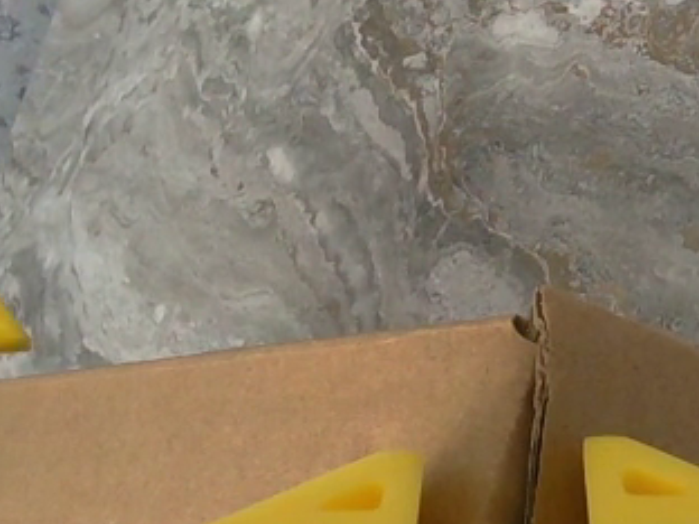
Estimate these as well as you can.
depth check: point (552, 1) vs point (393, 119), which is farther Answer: Point (393, 119).
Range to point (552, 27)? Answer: 0.326 m.
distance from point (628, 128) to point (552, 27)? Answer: 0.063 m.
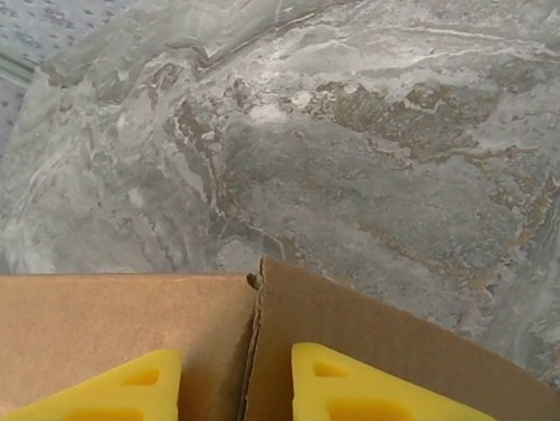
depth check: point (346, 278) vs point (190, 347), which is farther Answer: Point (346, 278).
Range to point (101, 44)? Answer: 0.622 m.
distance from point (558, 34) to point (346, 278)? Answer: 0.152 m.
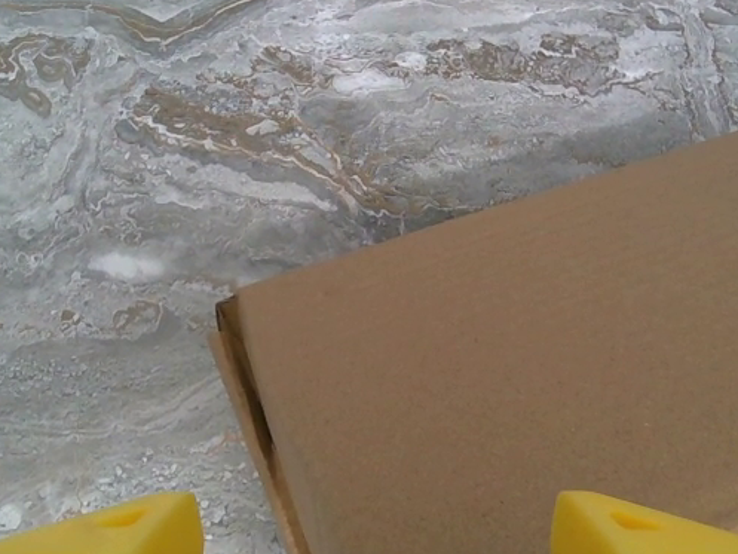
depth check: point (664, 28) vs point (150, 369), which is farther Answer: Point (664, 28).
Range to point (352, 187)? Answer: 0.298 m.
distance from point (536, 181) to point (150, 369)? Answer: 0.215 m.
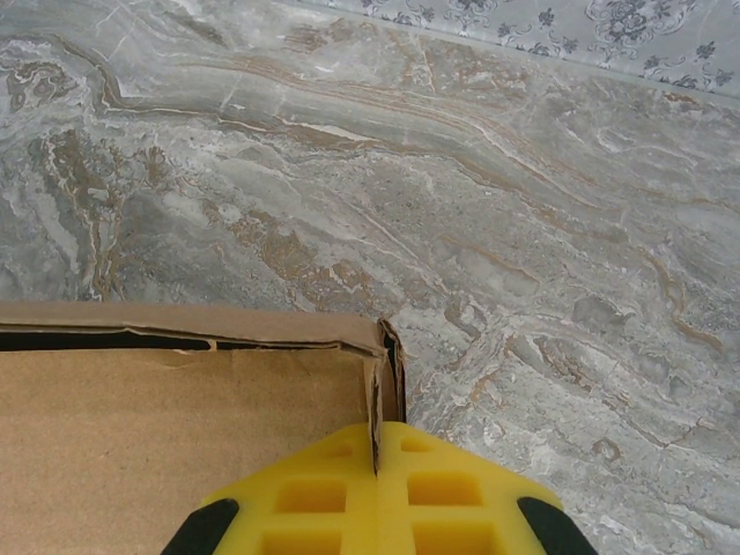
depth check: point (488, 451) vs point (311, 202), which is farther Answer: Point (311, 202).
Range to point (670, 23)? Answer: 0.316 m.
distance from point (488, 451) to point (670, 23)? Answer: 0.319 m.
